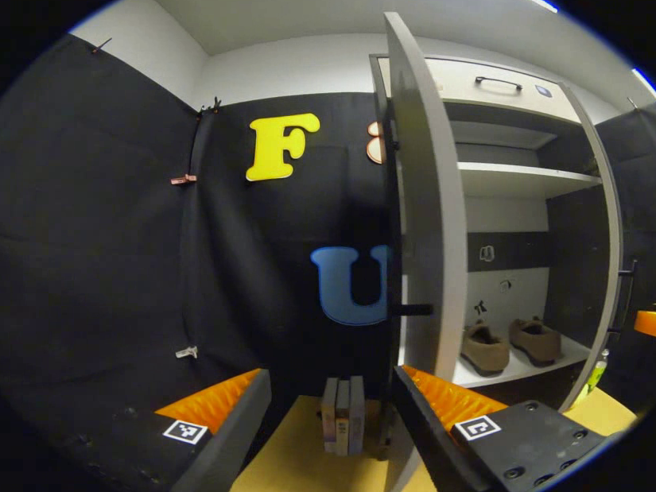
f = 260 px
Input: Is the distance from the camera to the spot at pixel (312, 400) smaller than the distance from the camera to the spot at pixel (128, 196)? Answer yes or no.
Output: no
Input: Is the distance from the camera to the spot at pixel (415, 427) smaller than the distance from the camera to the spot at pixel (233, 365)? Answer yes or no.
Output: yes
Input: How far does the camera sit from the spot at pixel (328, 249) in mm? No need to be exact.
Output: approximately 954 mm
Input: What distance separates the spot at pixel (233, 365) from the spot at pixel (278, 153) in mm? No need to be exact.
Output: approximately 1018 mm
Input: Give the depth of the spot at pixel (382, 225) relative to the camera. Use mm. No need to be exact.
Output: approximately 939 mm
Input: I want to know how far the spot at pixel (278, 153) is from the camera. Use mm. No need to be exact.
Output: approximately 982 mm
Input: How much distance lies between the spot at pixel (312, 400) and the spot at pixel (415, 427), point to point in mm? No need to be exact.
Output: approximately 992 mm
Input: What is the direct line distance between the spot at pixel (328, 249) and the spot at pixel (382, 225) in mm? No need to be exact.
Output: approximately 226 mm
